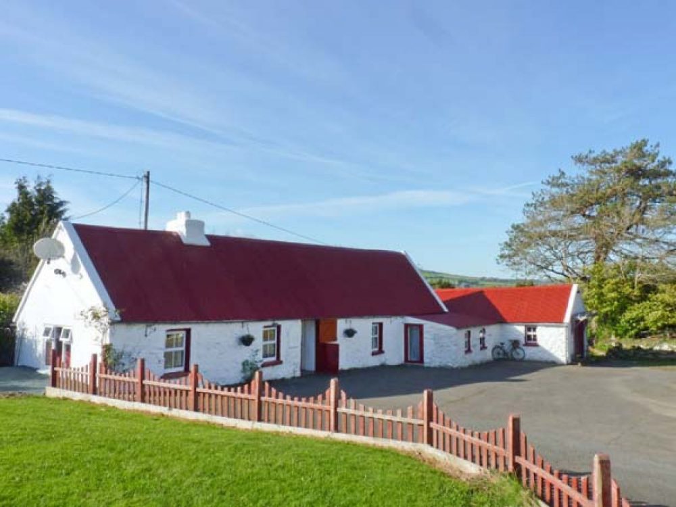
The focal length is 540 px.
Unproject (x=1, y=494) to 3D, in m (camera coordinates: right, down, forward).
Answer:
(-4.14, 2.97, 6.68)

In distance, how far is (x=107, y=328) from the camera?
54.1 feet

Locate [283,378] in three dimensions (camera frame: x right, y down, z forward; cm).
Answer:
(-209, 481, 2080)

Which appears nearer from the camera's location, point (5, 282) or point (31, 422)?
point (31, 422)

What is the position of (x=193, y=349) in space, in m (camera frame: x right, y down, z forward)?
(-4.86, 3.22, 18.27)

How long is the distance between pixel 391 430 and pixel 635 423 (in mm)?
8104

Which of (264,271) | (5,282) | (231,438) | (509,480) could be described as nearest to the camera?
(509,480)

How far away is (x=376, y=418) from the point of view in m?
10.1

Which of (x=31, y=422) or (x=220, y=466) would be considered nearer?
(x=220, y=466)

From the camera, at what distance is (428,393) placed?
945 centimetres

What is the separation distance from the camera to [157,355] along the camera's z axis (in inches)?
685

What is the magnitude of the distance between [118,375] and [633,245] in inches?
1463

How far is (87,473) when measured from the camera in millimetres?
7500

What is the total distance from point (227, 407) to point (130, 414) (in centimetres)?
231

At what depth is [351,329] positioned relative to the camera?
2400 cm

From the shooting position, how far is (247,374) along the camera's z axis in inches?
762

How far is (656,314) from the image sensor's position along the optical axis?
3388 centimetres

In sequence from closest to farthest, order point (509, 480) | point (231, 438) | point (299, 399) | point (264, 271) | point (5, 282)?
point (509, 480), point (231, 438), point (299, 399), point (264, 271), point (5, 282)

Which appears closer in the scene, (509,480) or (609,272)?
(509,480)

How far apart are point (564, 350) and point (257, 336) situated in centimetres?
1737

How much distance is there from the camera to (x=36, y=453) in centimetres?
820

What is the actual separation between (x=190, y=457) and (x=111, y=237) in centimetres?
1351

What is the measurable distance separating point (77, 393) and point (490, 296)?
24.9m
